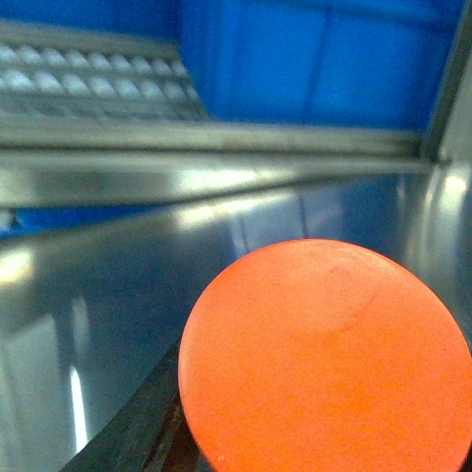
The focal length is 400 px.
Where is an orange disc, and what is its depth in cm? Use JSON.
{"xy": [324, 361], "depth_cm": 6.2}
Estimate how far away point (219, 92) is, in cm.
48.9
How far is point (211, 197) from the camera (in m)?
0.47
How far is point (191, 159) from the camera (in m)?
0.46
